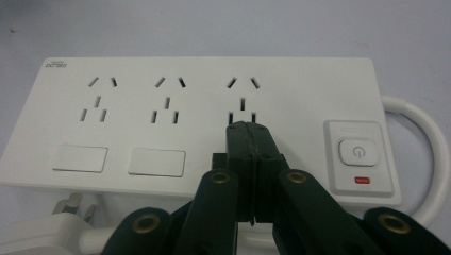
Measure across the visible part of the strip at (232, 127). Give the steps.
True span ≈ 20.9 cm
Opposite edges: (19, 120), (387, 133)
Span in the image = √((387 − 19)² + (133 − 120)²) = 368 px
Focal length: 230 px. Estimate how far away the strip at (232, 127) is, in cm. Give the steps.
Depth = focal length × true span / span in the image = 230 × 20.9 / 368 = 13.1 cm
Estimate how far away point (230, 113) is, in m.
0.130
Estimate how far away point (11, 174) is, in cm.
12.6
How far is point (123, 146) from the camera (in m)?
0.127
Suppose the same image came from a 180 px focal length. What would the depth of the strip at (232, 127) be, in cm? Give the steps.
Depth = focal length × true span / span in the image = 180 × 20.9 / 368 = 10.2 cm
